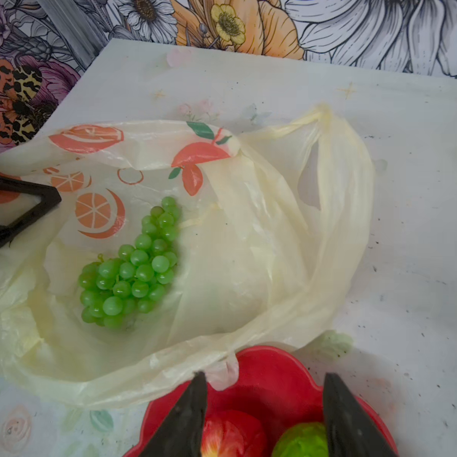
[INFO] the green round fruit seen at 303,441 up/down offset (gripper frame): down 13.3 centimetres
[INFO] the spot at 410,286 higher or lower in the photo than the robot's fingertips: higher
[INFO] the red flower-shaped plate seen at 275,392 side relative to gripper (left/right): right
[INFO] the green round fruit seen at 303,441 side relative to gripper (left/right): right
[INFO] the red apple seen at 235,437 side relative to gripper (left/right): left
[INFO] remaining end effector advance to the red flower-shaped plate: 9.9 centimetres
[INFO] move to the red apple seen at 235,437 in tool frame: left 2.2 centimetres; down 13.3 centimetres; forward 5.5 centimetres
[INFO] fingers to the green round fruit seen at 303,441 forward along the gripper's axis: 5.1 centimetres
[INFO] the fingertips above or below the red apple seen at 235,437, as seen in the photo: above
